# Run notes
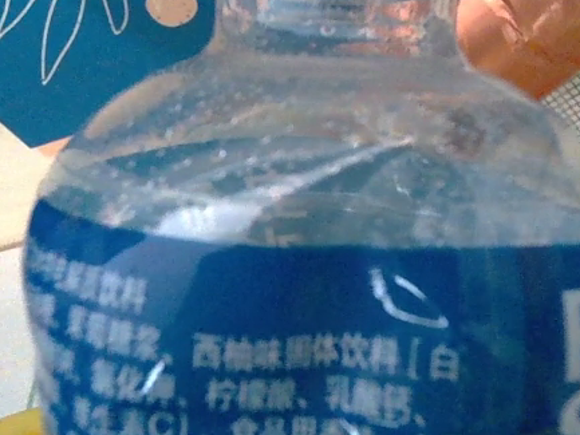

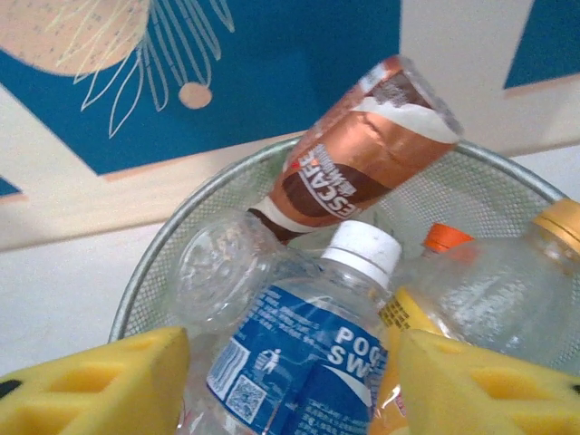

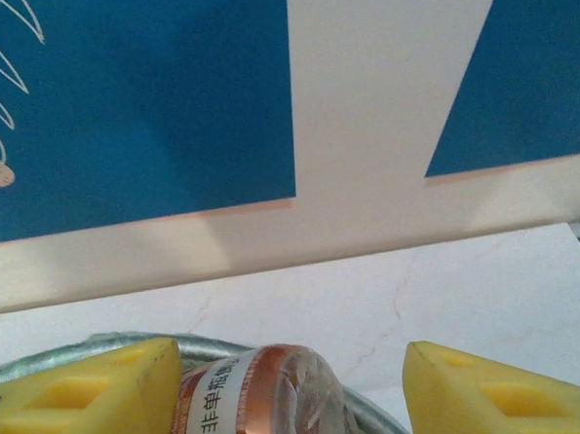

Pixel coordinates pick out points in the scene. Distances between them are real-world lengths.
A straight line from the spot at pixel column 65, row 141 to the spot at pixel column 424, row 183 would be 12.1 in long.
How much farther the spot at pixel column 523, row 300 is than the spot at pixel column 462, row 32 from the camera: 7.2 in.
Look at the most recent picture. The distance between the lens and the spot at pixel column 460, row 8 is 9.0 in.
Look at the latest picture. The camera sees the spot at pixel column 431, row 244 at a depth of 18.7 in.
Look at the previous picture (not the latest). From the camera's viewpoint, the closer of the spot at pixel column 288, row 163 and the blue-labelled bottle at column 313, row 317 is the blue-labelled bottle at column 313, row 317.
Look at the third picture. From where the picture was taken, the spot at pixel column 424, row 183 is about 14.7 in away.
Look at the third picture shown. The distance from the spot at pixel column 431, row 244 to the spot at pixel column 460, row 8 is 11.8 in.
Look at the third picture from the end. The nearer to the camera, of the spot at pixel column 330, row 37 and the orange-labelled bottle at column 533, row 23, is the spot at pixel column 330, row 37.
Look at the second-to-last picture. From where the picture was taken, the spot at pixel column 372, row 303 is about 5.7 in away.
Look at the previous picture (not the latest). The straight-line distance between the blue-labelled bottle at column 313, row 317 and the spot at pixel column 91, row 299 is 20.9 in.
